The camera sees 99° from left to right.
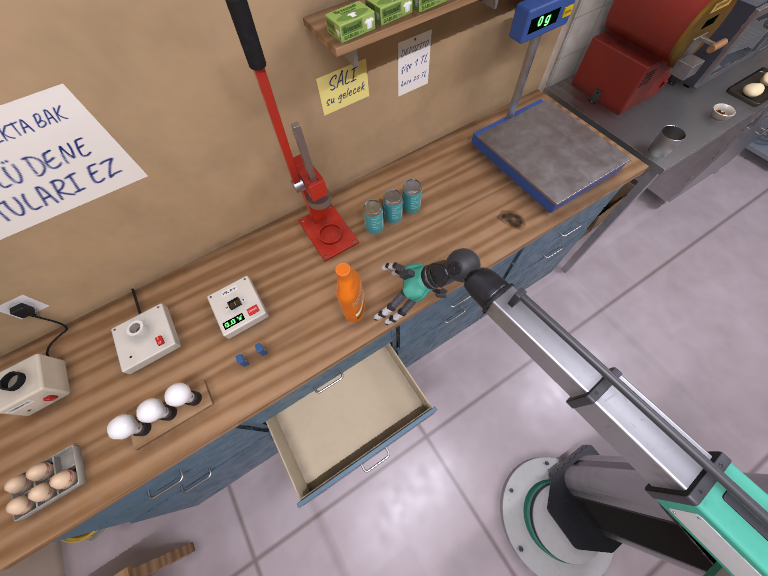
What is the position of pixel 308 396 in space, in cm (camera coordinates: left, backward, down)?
(29.5, -127.6, 42.4)

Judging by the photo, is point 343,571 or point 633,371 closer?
point 343,571

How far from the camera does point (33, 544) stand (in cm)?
79.7

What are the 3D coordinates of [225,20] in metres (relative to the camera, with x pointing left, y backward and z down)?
(0.338, -0.696, -0.571)

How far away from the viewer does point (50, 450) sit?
2.921 ft

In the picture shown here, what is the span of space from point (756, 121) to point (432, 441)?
2253 mm

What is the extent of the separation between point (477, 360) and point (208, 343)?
1.360m

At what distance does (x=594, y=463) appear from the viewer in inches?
51.28

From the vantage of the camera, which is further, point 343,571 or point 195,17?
point 343,571

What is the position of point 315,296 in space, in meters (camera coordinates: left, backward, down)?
(0.223, -1.062, 0.028)

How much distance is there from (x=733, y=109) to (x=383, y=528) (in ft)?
7.684

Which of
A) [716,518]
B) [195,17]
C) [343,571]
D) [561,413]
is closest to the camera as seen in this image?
[716,518]

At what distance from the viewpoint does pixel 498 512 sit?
1508 mm

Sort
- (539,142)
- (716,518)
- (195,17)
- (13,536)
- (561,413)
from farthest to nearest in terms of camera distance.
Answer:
(561,413) > (539,142) > (13,536) > (195,17) > (716,518)

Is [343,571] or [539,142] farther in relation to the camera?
[343,571]

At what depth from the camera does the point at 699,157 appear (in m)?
1.855

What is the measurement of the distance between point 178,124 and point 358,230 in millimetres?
589

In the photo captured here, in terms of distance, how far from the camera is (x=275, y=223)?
120.3 cm

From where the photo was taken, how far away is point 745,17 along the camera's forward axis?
47.74 inches

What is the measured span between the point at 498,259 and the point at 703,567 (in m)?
0.988

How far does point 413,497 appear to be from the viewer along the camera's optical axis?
154.8 cm

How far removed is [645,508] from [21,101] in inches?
71.36

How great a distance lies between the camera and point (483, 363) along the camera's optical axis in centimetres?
181.3
